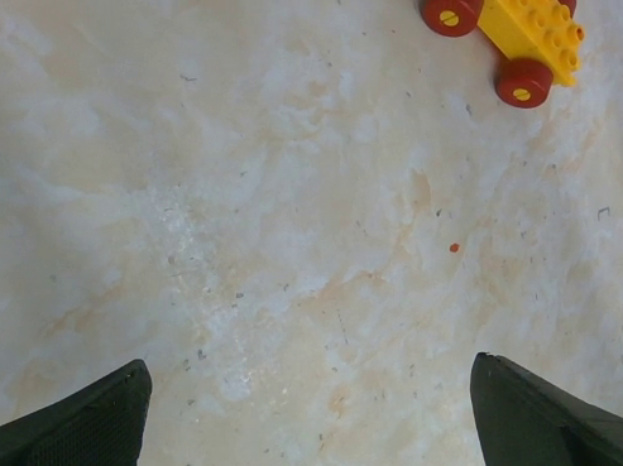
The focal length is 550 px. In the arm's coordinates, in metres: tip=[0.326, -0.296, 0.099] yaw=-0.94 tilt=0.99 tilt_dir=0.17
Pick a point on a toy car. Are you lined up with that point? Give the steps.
Toy car: pixel (527, 24)
Where the gripper would land, going straight down: (203, 344)
Gap right in the picture ≈ 0.158 m
Gap up in the picture ≈ 0.155 m
Picture right, in the arm's axes = (cos(yaw), sin(yaw)) = (cos(-0.94), sin(-0.94)) = (0.590, -0.808)
Picture up, in the arm's axes = (-sin(yaw), cos(yaw)) = (0.808, 0.590)
Move = gap right × picture right + gap up × picture up = 0.158 × (0.590, -0.808) + 0.155 × (0.808, 0.590) = (0.218, -0.036) m
Goal = tip + move = (0.326, -0.296) + (0.218, -0.036) = (0.544, -0.332) m
Length of the move = √(0.218² + (-0.036)²) = 0.221 m
Lined up (within 0.02 m)? 0.221 ≥ 0.02, so no
